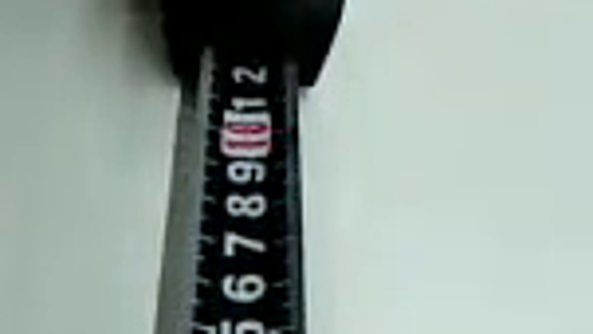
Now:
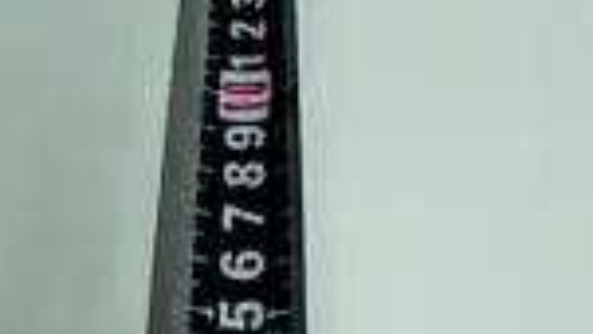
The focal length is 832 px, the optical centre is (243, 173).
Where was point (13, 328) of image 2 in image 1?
out of view
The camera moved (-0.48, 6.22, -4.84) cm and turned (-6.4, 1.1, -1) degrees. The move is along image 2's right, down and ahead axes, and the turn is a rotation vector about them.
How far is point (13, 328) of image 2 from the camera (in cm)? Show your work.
Same point in image 1: out of view, so can't triangulate
Depth by eye ≈ 15.5 cm
